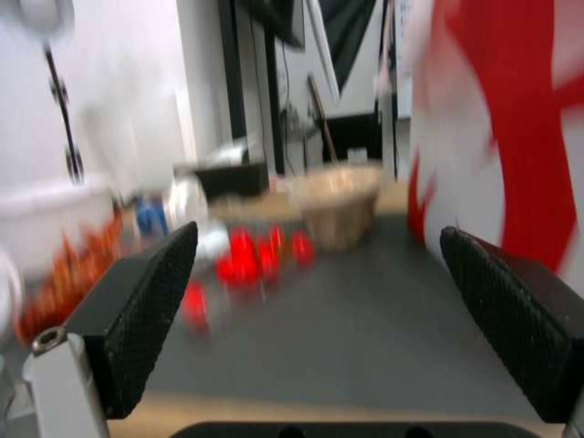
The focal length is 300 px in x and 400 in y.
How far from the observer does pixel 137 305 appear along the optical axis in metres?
0.079

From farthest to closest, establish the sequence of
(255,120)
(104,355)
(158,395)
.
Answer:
(255,120), (158,395), (104,355)

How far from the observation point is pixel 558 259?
0.614 ft

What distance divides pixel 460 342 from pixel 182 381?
222 millimetres

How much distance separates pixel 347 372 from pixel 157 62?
2.748ft

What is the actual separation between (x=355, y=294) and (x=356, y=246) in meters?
0.113

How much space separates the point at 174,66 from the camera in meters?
0.813

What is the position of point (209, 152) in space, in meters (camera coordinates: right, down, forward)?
(-0.252, -0.152, 0.911)

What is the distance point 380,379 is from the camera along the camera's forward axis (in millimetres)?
212

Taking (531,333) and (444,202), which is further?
(444,202)

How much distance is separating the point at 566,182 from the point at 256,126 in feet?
3.524

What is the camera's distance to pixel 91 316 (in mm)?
73

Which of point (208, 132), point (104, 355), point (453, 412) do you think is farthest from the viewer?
point (208, 132)

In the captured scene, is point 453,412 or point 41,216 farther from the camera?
point 41,216

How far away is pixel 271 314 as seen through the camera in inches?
11.73

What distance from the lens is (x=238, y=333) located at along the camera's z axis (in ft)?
0.916

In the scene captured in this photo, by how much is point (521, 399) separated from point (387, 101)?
100.92 inches

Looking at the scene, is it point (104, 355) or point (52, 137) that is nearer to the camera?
point (104, 355)

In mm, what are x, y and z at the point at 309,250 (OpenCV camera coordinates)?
(24, 32, 403)

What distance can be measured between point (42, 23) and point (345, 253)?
68.4 cm

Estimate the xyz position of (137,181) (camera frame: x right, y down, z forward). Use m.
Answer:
(-0.474, -0.086, 0.910)

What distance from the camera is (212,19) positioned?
92.8cm

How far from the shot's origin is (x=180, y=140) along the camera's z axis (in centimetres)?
83.2
